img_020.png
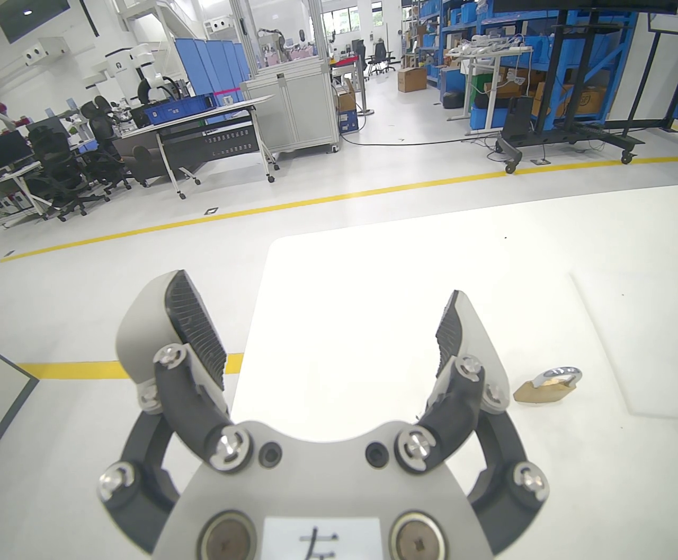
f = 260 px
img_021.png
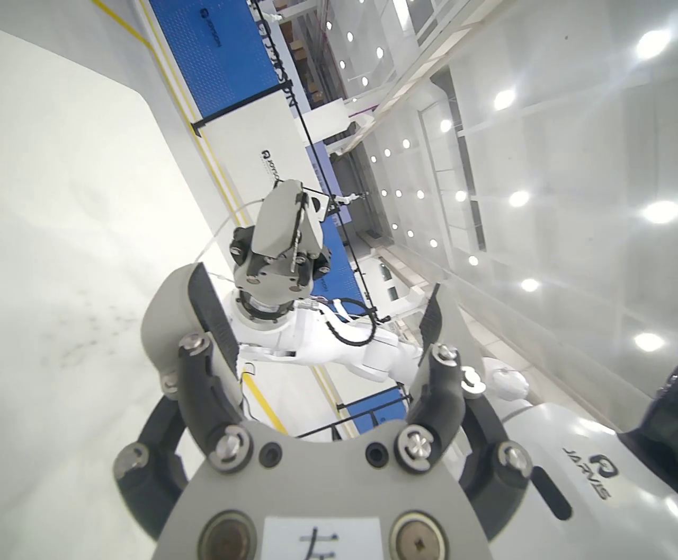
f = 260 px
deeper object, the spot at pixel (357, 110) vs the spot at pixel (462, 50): The spot at pixel (357, 110)
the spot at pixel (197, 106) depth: 8 ft
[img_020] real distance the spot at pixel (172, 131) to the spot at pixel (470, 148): 10 ft
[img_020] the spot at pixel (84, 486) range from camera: 3 ft
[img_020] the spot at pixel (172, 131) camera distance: 8 ft
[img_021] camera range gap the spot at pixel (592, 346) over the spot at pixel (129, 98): 21 ft
